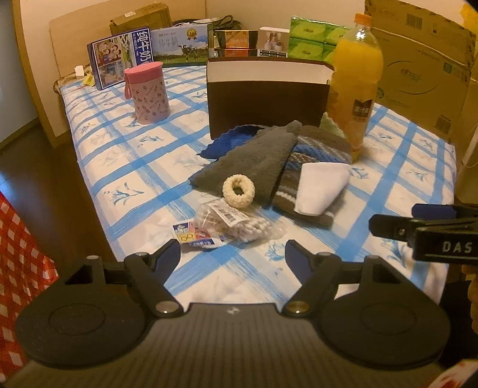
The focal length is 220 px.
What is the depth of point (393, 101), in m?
0.567
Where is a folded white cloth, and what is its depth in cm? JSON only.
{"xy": [321, 186], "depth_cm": 27.0}
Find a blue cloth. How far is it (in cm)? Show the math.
Location: (230, 141)
Opposite edges: (202, 157), (256, 124)
Size in pixels = √((256 − 202)² + (157 − 124)²) = 63 px
Actual size ≈ 10.7 cm
Distance from the camera = focal length × actual size / size in pixels = 220 × 10.7 / 63 = 37.4 cm
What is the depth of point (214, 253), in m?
0.257
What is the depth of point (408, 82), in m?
0.487
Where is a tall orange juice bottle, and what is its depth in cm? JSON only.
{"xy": [355, 87], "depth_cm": 29.1}
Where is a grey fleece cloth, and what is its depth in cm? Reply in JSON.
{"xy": [254, 161], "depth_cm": 31.3}
